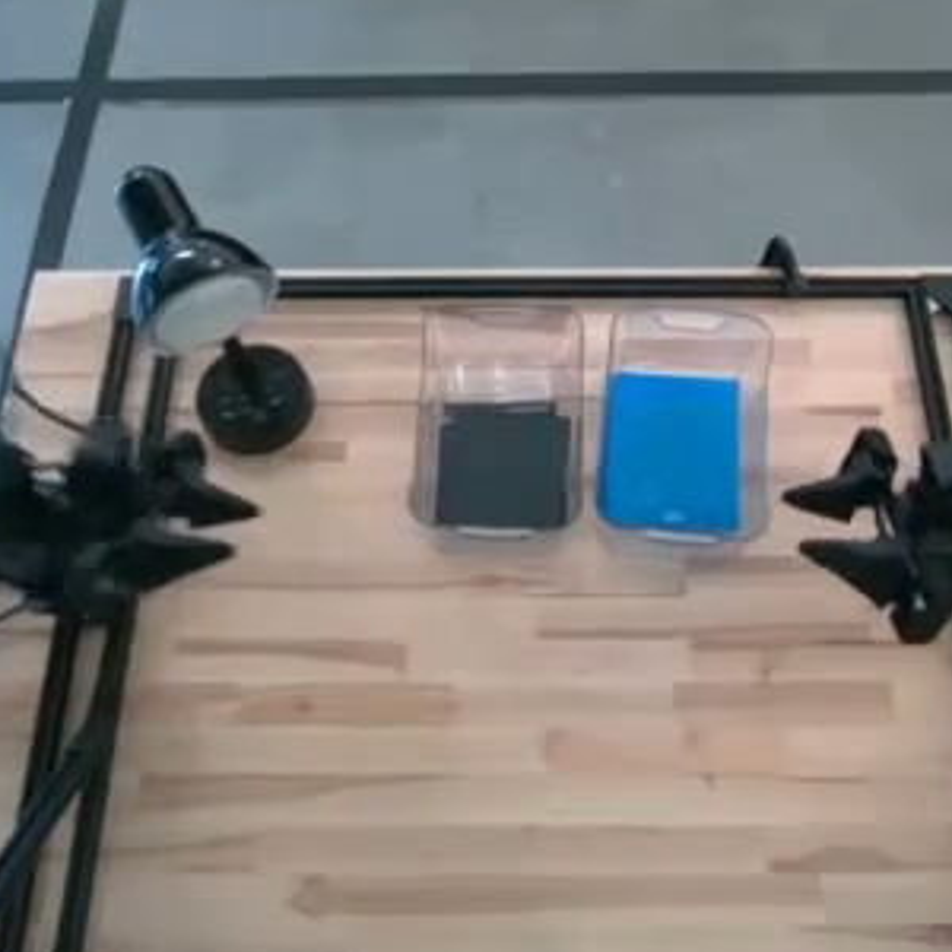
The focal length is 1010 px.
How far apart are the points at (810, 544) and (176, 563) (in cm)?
48.2
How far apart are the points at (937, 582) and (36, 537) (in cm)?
67.7
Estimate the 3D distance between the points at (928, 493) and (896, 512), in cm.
3.0
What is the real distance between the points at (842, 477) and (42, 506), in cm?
63.2
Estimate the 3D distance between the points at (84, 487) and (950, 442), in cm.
65.0
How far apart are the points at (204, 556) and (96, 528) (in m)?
0.089
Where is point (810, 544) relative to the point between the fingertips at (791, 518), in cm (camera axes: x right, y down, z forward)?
0.7, 1.7, -2.7
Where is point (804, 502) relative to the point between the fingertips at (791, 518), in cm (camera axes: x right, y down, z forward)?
1.7, -1.0, 2.6
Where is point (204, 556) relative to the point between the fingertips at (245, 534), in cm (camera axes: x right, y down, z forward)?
-2.5, 1.4, -2.4
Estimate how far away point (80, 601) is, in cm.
72.5
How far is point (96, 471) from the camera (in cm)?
74.8
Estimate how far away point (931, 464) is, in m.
0.747
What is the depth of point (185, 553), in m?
0.765
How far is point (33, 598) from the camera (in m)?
0.917
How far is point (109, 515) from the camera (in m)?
0.765
